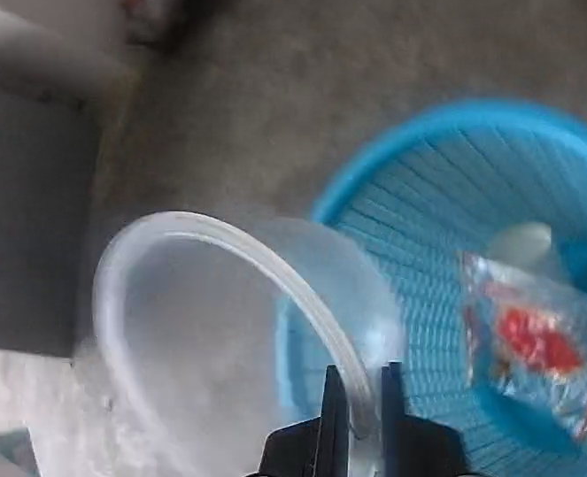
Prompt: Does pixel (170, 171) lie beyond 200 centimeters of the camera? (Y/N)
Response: N.

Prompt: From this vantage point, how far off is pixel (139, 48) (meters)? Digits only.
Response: 1.171

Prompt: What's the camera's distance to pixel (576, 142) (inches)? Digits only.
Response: 10.1

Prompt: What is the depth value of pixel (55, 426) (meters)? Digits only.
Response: 1.197

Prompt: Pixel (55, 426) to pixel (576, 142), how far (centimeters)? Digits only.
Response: 130.1

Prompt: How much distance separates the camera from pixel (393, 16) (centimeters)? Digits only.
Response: 66.9

